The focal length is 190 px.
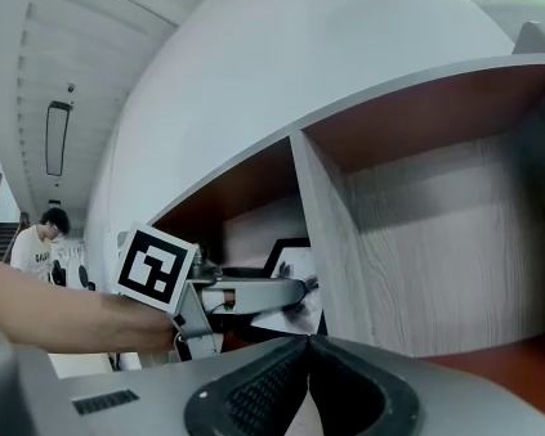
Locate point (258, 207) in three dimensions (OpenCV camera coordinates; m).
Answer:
(-0.025, -0.018, 0.350)

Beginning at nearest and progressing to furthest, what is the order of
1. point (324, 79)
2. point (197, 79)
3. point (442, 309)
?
point (442, 309), point (324, 79), point (197, 79)

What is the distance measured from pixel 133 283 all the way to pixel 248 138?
32.5 centimetres

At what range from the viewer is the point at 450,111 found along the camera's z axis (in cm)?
12.0

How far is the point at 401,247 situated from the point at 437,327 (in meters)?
0.114

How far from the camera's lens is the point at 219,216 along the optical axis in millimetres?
369

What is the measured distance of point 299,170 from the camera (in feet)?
0.502

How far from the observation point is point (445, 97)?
0.349 ft

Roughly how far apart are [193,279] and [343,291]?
132 millimetres

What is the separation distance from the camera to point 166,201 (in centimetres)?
59.1

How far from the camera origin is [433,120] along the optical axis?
0.135 m

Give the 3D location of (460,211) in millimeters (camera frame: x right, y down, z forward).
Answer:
(216, -13, 164)

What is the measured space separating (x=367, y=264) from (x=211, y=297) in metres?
0.188

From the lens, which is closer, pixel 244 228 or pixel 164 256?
pixel 164 256

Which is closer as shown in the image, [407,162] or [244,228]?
[407,162]

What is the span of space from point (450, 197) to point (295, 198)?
0.711ft

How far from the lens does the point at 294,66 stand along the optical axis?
338 millimetres

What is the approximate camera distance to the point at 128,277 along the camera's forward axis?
153mm

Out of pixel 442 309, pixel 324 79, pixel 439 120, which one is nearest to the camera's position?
pixel 439 120

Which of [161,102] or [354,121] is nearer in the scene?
[354,121]

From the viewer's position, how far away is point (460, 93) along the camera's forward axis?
0.098 metres

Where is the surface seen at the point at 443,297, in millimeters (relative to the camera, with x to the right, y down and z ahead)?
(201, 92, 163)

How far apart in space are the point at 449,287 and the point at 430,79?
8.60 inches
